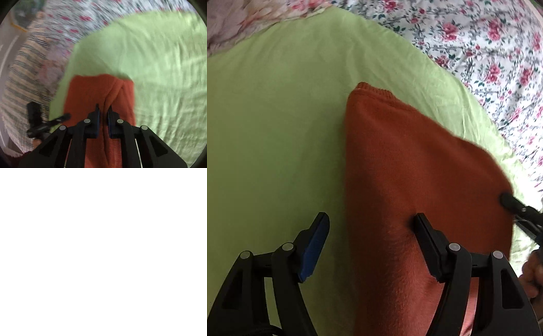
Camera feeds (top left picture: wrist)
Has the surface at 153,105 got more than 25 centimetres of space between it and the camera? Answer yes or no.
no

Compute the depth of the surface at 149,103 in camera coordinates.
Its depth is about 13.8 centimetres.

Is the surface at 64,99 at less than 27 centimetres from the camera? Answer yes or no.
no

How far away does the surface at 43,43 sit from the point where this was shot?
Its depth is about 43.0 centimetres.

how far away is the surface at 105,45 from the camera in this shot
That's 25.3 centimetres.

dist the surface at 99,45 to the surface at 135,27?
15.4 centimetres or so.

